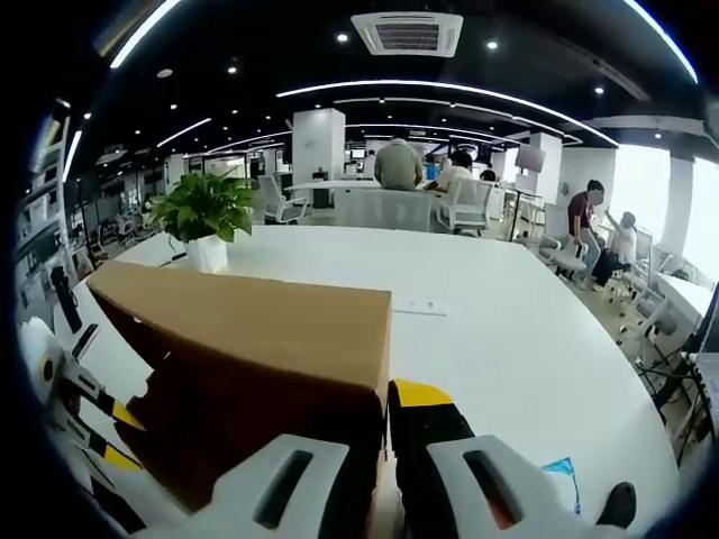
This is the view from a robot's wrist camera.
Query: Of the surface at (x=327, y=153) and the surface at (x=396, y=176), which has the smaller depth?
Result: the surface at (x=396, y=176)
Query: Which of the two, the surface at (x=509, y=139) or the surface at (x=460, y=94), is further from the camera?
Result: the surface at (x=509, y=139)
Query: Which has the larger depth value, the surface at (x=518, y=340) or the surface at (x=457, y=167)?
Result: the surface at (x=457, y=167)
